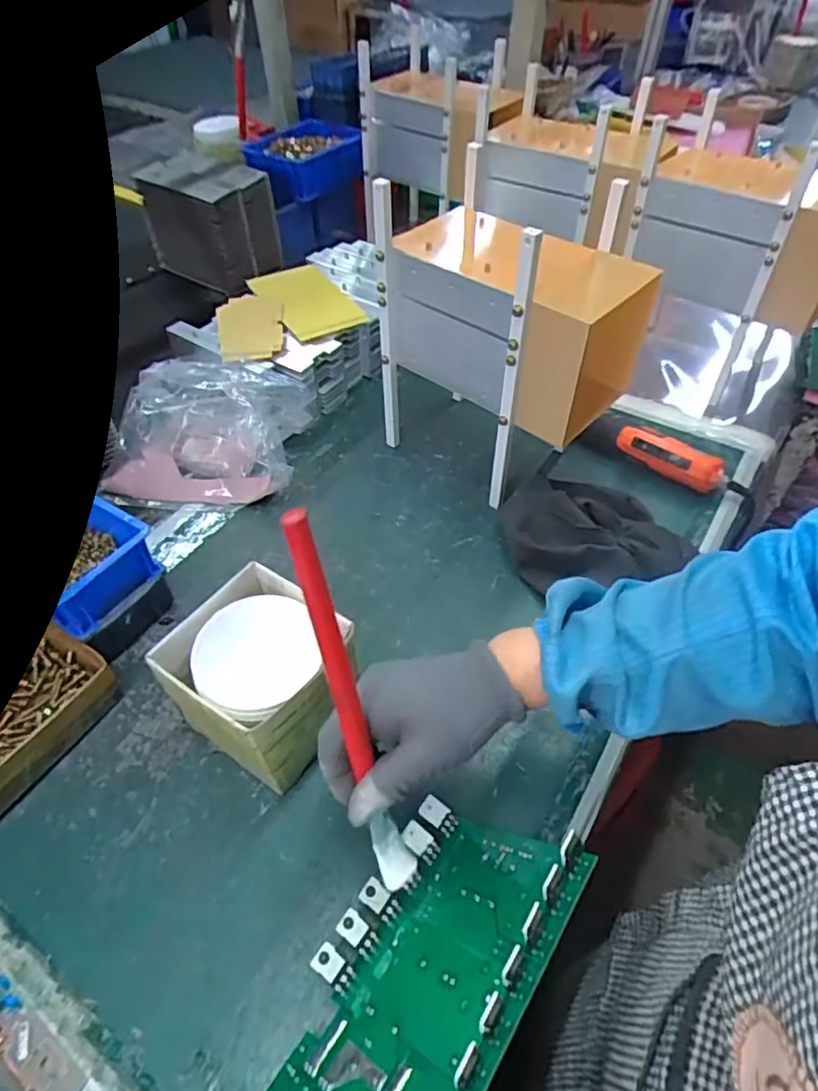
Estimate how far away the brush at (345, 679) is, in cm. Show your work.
Edge pixels: (286, 513), (403, 886)
True size across the line of sight: about 22.1 cm
Size in the image = sqrt((403 - 286)^2 + (886 - 513)^2) = 391 px
Focal length: about 590 px
Depth = focal length * true size / size in the image = 590 * 22.1 / 391 = 33.3 cm
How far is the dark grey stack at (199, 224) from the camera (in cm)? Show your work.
Edge pixels: (193, 149), (235, 296)
True size across the line of sight: about 25.3 cm
Size in the image = sqrt((235 - 193)^2 + (296 - 149)^2) = 153 px
Depth = focal length * true size / size in the image = 590 * 25.3 / 153 = 97.6 cm
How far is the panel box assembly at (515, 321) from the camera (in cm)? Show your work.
Edge pixels: (370, 191), (660, 287)
True size across the line of sight: about 30.7 cm
Size in the image = sqrt((660 - 370)^2 + (287 - 191)^2) = 305 px
Depth = focal length * true size / size in the image = 590 * 30.7 / 305 = 59.4 cm
